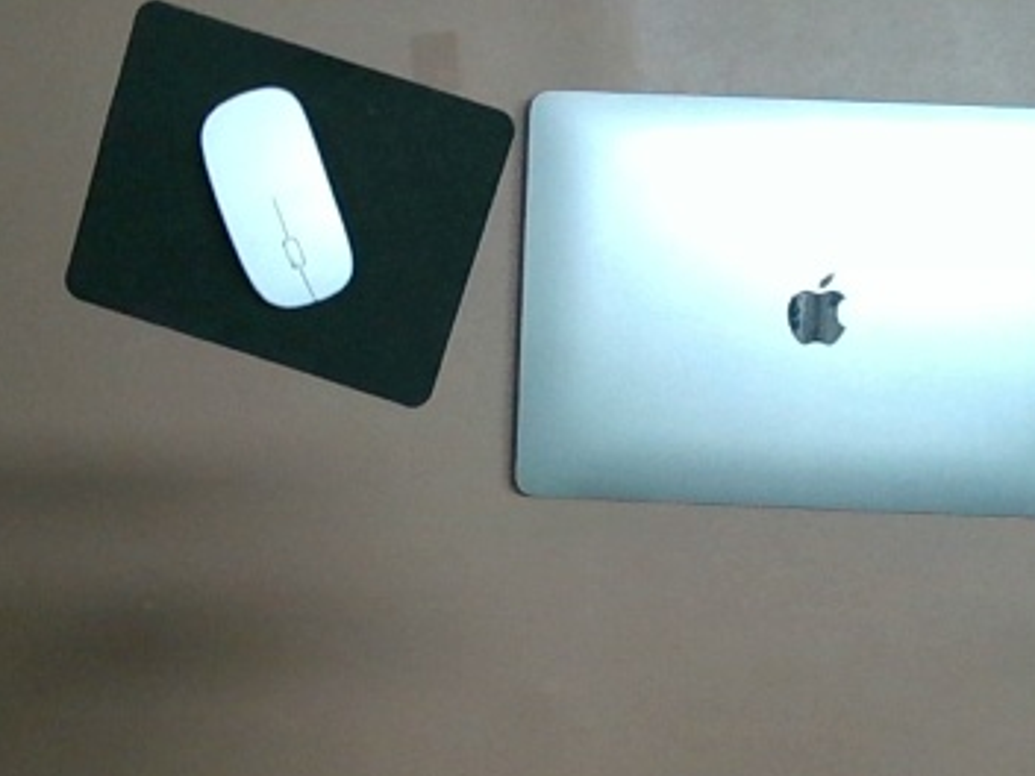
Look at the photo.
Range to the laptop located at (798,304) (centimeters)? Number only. 59.1
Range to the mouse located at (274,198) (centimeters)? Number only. 57.8
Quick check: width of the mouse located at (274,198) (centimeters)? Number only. 5.5
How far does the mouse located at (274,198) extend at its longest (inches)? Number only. 4.4
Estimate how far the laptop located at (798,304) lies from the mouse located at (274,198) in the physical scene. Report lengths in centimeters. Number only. 27.4
